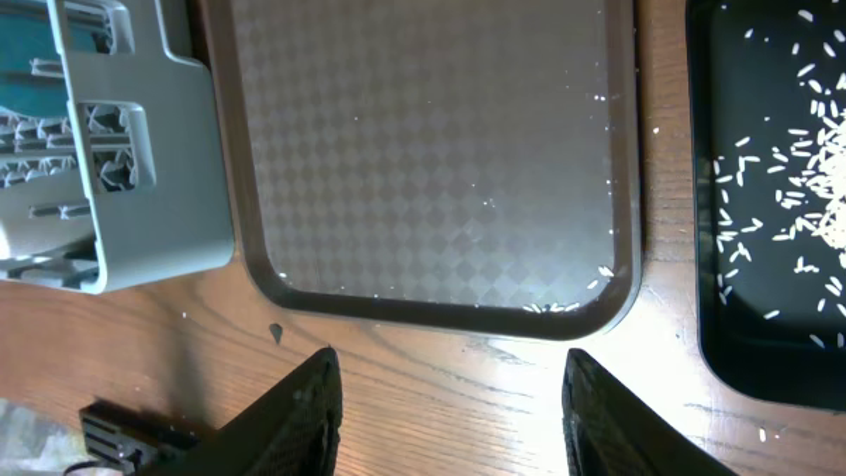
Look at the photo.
[request] how much sideways and how much vertical for the gripper to target the brown tray seen at [427, 96]
[reply] left: 13 mm, up: 24 mm
[request] how much do we shift the wrist sideways to center the fingers on the black tray seen at [765, 357]
[reply] right: 152 mm
